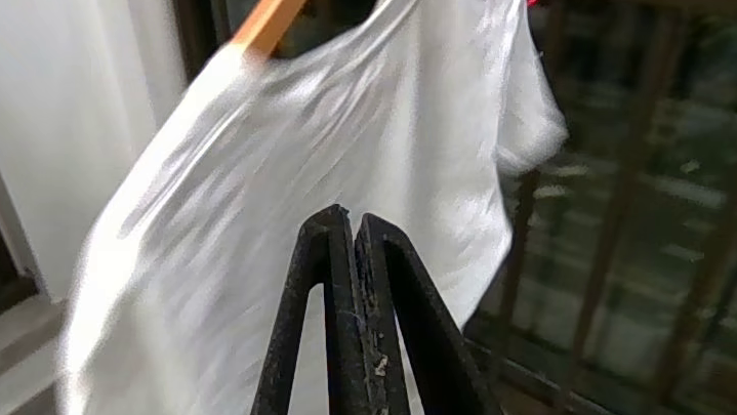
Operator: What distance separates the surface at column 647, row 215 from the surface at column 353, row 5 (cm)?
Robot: 52.2 centimetres.
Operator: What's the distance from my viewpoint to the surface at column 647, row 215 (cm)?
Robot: 91.7 centimetres.
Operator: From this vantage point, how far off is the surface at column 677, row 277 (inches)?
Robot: 36.8 inches.
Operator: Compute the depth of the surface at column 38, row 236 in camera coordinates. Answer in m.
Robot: 1.449 metres.
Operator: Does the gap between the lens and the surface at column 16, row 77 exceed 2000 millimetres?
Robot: No.
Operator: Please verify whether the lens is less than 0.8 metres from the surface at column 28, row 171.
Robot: No.
